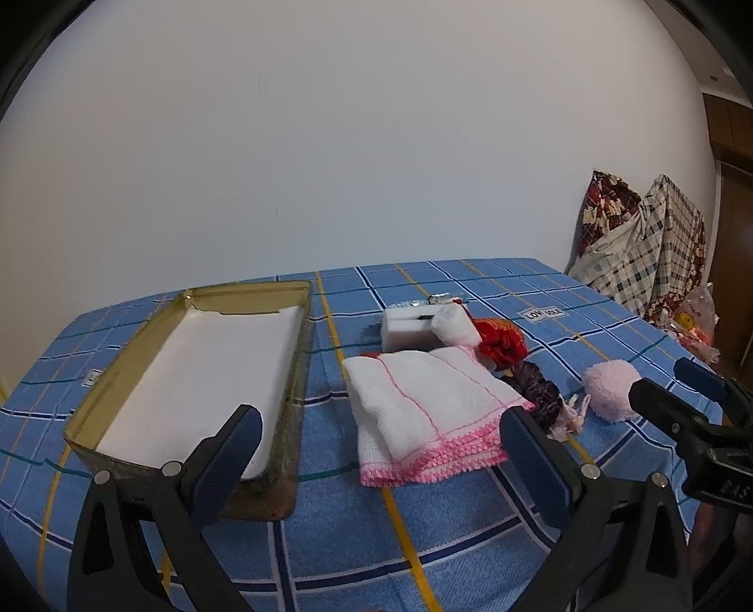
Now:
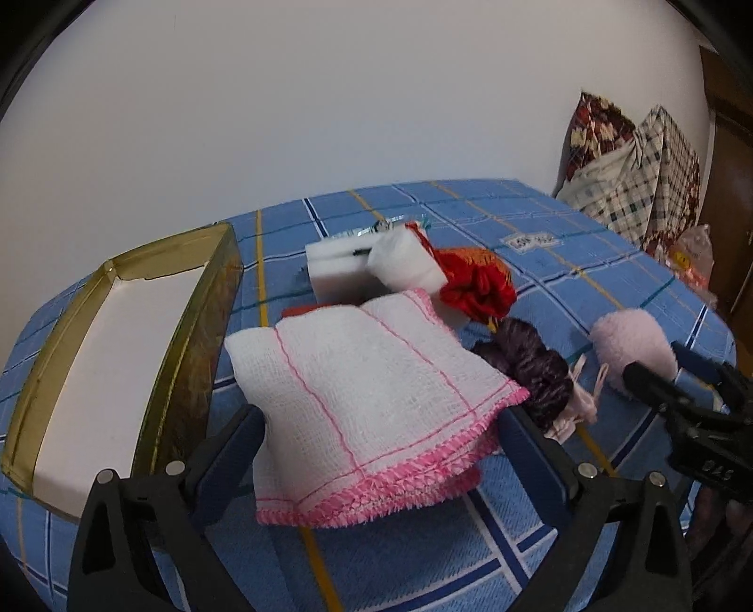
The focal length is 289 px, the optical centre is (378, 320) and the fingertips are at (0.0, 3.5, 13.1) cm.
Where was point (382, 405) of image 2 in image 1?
[453, 404]
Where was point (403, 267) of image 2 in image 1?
[457, 329]
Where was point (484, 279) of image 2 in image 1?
[507, 340]
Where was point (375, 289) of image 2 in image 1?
[431, 343]
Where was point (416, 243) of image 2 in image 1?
[464, 314]
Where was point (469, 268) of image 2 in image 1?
[497, 332]
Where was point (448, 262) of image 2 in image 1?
[481, 328]
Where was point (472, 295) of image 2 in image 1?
[498, 349]
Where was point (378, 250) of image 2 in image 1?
[440, 317]
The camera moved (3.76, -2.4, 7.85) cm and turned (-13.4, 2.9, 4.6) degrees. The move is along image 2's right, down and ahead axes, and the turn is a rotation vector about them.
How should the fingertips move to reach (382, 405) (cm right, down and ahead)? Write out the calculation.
Same point in image 1: (453, 404)
Lens distortion: small
Corrected for the turn = (453, 404) rotated by (13.4, -2.9, -4.6) degrees = (439, 328)
Disparity in y = 328 - 405 = -77 px
Pixels from centre = 328 - 320 = 8 px
Depth = (focal length * move down - pixels from centre * move ahead) / disparity = (289 * (-2.4) - 8 * 7.85) / (-77) = (-693.6 - 62.8) / (-77) = -756.4 / (-77) = 9.8 cm
Right of the camera = (x - centre x) * depth / focal length = (382 - 378) * 9.8 / 289 = 0.1 cm
Down from the camera = (y - centre y) * depth / focal length = (405 - 320) * 9.8 / 289 = 2.9 cm
Offset = (right, down, depth) - fingertips = (0.1, 2.9, 9.8) - (0.0, 3.5, 13.1) = (0.1, -0.6, -3.3) cm
If I closed now, would that point be between the fingertips? maybe
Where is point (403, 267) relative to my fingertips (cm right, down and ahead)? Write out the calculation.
Same point in image 1: (457, 329)
Lens distortion: too large to triangulate
Estimated depth: about 15.6 cm
Right of the camera = (x - centre x) * depth / focal length = (403 - 378) * 15.6 / 289 = 1.3 cm
Down from the camera = (y - centre y) * depth / focal length = (267 - 320) * 15.6 / 289 = -2.9 cm
Offset = (right, down, depth) - fingertips = (1.3, -2.9, 15.6) - (0.0, 3.5, 13.1) = (1.3, -6.4, 2.5) cm
If I closed now, would that point be between the fingertips? no
